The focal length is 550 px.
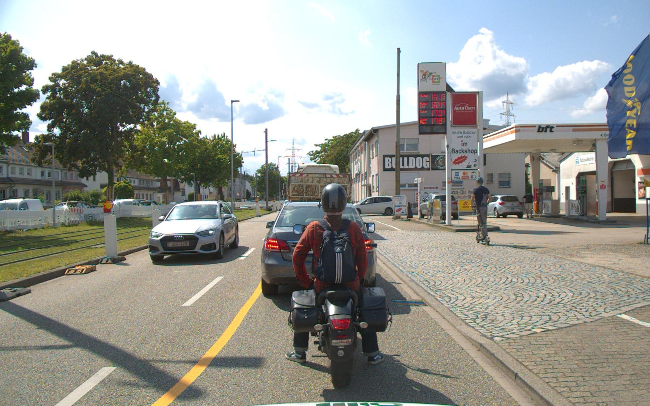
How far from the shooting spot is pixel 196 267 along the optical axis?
12.7 m

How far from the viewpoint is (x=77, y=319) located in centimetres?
725

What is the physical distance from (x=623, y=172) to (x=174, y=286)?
41.9 meters

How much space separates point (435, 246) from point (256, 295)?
8658 mm

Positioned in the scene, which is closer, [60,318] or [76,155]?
[60,318]

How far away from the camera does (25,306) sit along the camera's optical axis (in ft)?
27.7

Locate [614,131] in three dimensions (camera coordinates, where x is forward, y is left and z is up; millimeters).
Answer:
(17097, -8885, 2048)

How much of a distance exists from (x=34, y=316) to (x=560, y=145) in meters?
31.9

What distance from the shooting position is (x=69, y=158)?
37.5 meters

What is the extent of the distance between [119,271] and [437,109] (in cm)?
1732

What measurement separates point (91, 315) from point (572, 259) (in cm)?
1013

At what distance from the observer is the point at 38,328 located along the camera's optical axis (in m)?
6.81

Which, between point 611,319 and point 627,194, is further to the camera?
point 627,194

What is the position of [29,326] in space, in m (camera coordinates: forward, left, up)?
(6.95, 3.82, -1.54)

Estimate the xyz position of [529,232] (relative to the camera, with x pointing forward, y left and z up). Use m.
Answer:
(21.95, -8.00, -1.27)

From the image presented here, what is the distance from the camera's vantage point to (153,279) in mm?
10811

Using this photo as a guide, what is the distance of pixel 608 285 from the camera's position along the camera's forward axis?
8.80 metres

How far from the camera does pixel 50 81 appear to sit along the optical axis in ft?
131

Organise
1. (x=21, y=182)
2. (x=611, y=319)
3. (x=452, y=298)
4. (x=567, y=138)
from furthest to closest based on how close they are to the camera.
(x=21, y=182), (x=567, y=138), (x=452, y=298), (x=611, y=319)

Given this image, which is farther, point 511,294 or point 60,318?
point 511,294

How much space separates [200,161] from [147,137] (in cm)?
1608

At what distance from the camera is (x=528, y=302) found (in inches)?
306

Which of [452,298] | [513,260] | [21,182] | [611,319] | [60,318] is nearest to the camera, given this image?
[611,319]
